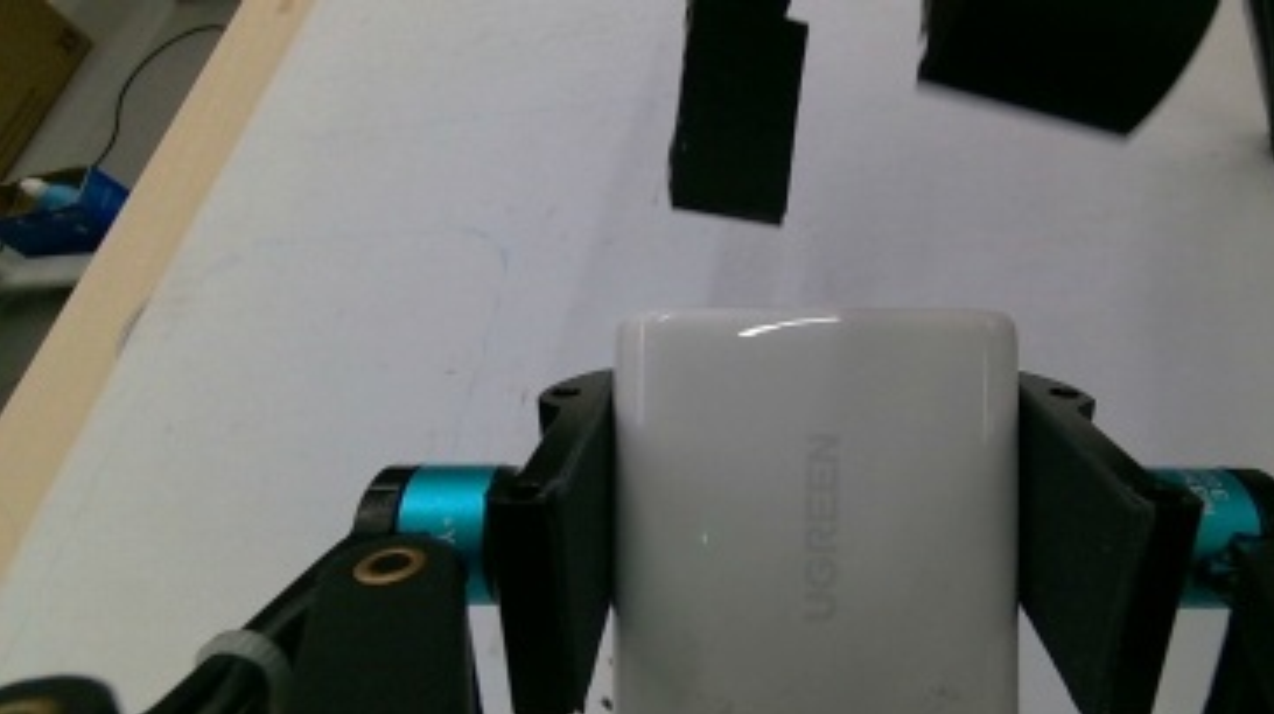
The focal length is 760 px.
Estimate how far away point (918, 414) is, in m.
0.078
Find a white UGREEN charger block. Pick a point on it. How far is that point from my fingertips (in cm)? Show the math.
Where the fingertips would meet: pixel (803, 470), depth ≈ 11.4 cm
White UGREEN charger block: pixel (817, 425), depth ≈ 7.7 cm
Forward = object depth − fingertip depth = 7.7 − 11.4 = -3.7 cm
Right of the fingertips ≈ -0.2 cm
Down from the fingertips ≈ -0.7 cm
Distance = √(forward² + right² + down²) = √((-3.7)² + (-0.2)² + (-0.7)²) = 3.8 cm
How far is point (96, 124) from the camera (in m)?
1.810
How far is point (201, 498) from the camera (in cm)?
31.5
